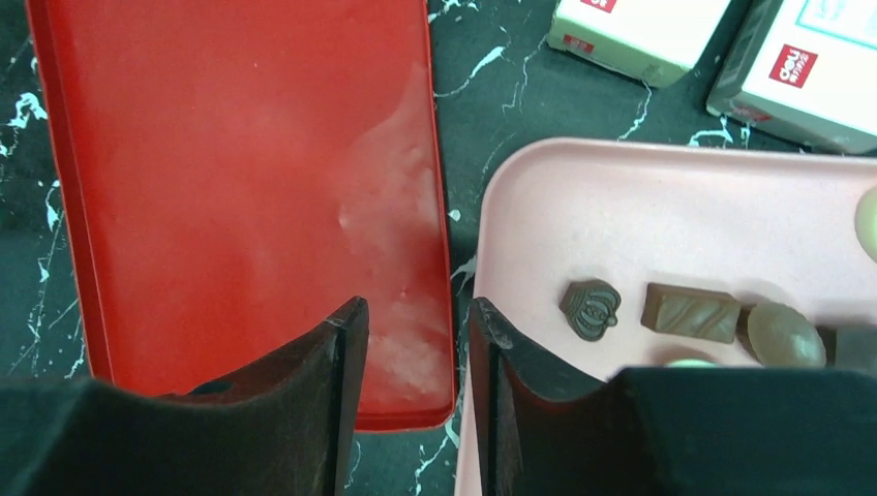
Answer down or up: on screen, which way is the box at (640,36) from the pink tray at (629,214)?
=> Up
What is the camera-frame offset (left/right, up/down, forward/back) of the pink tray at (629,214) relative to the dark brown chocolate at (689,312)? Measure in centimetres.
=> 2 centimeters to the left, 4 centimeters up, 1 centimeter forward
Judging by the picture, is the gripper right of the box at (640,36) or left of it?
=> Left
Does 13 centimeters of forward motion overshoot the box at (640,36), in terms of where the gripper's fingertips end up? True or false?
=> True
